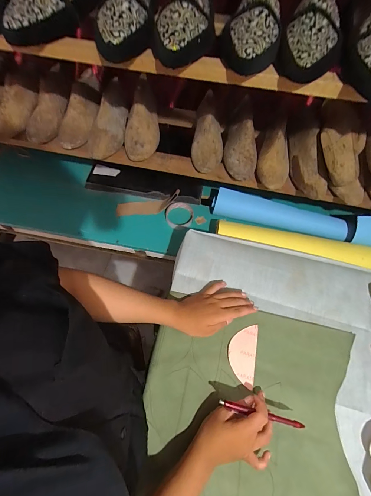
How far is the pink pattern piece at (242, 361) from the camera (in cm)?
47.3
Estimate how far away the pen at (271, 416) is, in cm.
39.5
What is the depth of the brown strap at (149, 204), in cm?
77.3
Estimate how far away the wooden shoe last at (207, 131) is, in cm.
59.5
